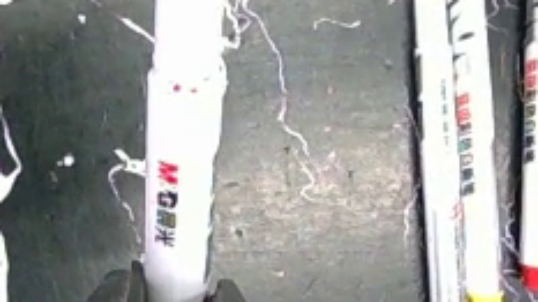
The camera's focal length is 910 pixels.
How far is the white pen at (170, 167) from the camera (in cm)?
13.6
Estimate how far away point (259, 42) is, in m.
0.251
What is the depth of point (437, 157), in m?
0.256
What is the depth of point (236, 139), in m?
0.256
